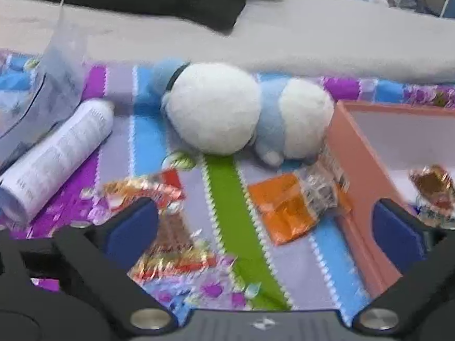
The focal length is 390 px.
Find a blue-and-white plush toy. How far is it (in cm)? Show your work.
Pixel: (219, 109)
Opposite edges: (161, 97), (325, 130)
Span in the image = √((325 − 161)² + (130 − 97)²) = 167 px
Real span ≈ 23.2 cm
Depth = focal length × real span / span in the image = 390 × 23.2 / 167 = 54.2 cm
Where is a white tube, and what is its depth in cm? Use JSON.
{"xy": [40, 172], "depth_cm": 37.0}
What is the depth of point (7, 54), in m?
0.516
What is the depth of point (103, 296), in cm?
6.5
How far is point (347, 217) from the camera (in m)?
0.447
